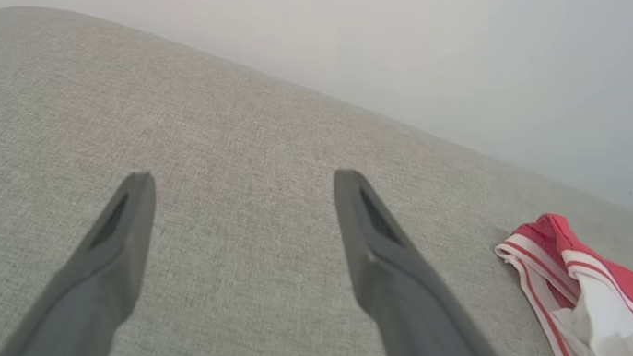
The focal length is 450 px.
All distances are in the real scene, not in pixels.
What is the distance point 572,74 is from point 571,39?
50mm

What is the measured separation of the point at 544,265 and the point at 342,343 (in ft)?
0.495

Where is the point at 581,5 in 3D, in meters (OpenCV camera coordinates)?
(0.316, -0.207, 0.555)

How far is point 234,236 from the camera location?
25.2 centimetres

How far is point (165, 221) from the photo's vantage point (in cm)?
24.0

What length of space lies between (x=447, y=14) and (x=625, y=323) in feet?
1.318

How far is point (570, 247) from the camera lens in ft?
0.973

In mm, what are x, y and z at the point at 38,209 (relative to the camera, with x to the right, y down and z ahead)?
(-141, 17, 215)

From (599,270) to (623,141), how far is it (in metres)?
0.486

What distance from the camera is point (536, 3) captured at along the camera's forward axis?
55.3cm

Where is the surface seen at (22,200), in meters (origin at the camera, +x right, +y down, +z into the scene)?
(-0.150, 0.013, 0.215)

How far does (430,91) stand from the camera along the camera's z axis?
631mm

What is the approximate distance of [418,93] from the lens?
633mm

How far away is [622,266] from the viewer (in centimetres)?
32.0

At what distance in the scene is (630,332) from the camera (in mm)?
268

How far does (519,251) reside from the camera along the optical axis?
1.027ft

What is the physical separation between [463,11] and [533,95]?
0.524 ft

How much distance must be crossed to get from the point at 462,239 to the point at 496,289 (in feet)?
0.120
